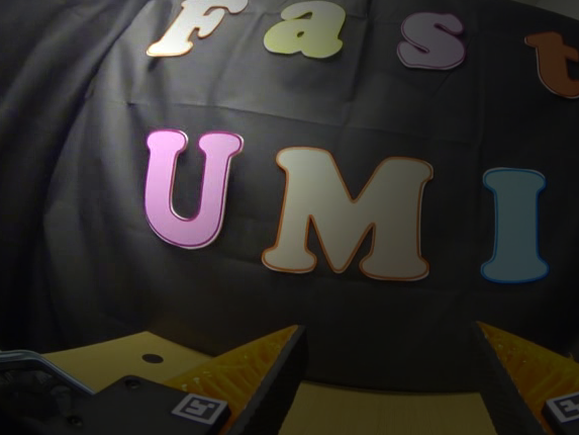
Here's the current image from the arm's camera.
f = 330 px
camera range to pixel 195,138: 77.0 cm.
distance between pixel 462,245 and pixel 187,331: 69.6 cm.
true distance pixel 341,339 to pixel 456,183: 47.9 cm.
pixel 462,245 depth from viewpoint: 63.0 cm.
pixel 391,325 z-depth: 64.2 cm.
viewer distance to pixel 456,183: 65.3 cm.
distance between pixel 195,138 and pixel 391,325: 67.1 cm.
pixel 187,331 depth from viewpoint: 73.9 cm.
